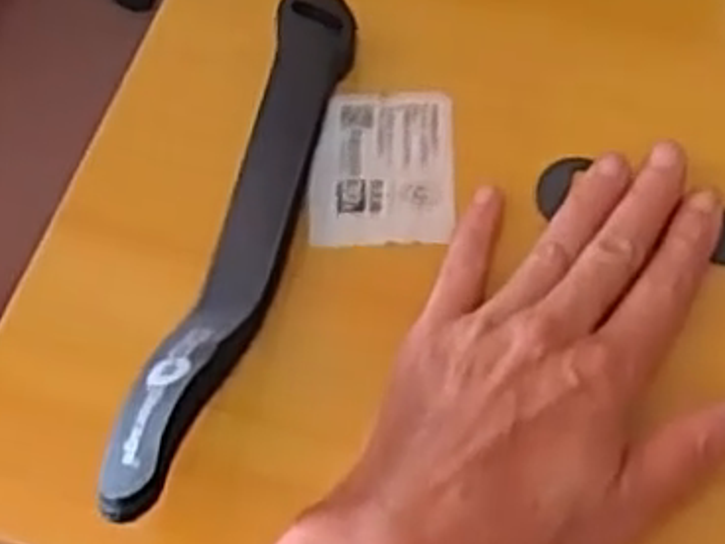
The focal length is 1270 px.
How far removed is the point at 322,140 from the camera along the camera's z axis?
0.439 metres

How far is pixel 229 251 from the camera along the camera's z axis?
1.334 ft

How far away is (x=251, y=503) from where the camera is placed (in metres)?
0.418

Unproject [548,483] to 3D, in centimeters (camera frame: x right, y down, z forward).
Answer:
(5.0, 5.7, 34.7)

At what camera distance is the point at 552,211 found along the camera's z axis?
41.9 centimetres

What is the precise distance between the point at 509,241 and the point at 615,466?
0.092 m

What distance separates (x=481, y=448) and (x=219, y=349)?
0.082m

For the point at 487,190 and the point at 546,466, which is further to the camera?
the point at 487,190

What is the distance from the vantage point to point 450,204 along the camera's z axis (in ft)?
1.402

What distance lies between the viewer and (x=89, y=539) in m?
0.394

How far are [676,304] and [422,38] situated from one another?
14.4 centimetres

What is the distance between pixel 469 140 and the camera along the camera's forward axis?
1.447 feet

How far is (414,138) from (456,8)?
0.064m

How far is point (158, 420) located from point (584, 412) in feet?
0.386

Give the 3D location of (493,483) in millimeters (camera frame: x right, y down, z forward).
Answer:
(35, 56, 345)

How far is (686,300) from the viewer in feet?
1.272

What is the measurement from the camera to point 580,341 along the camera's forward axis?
368 mm

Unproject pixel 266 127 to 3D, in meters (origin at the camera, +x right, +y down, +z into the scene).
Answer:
(-0.032, -0.048, 0.421)

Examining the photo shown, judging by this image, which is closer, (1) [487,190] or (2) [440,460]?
(2) [440,460]

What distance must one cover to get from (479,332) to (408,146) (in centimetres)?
8.6
